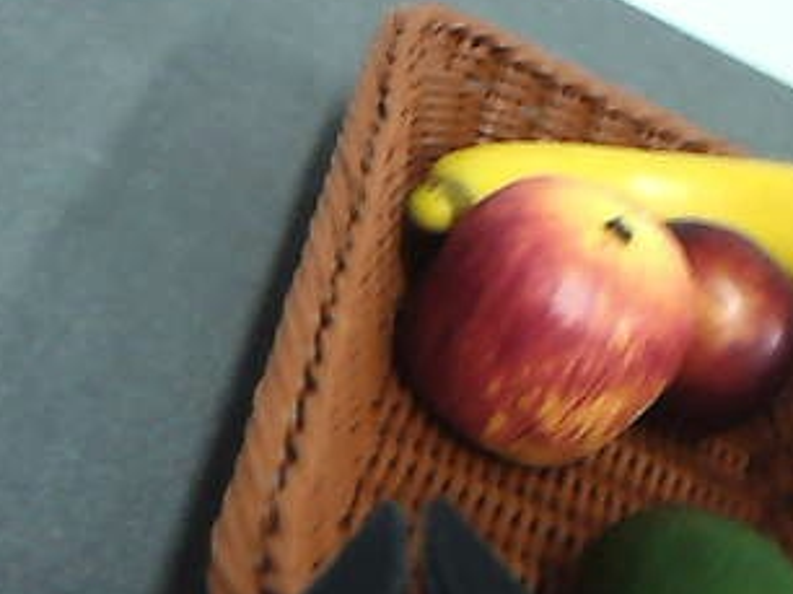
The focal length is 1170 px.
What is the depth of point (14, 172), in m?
0.330
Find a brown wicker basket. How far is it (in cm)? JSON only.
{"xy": [307, 369], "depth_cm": 23.0}
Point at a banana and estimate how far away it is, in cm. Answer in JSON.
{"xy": [734, 213], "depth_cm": 37.8}
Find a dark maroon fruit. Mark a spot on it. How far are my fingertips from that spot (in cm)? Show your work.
Where the fingertips would meet: at (425, 536), depth ≈ 12.3 cm
Dark maroon fruit: at (747, 315), depth ≈ 33.3 cm
Forward = object depth - fingertip depth = 33.3 - 12.3 = 21.0 cm
Right of the fingertips ≈ 9.3 cm
Down from the fingertips ≈ -1.2 cm
Distance = √(forward² + right² + down²) = √(21.0² + 9.3² + (-1.2)²) = 23.0 cm
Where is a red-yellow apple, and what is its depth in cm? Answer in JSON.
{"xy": [550, 315], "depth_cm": 28.2}
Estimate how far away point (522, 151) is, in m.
0.372
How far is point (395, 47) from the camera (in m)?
0.366
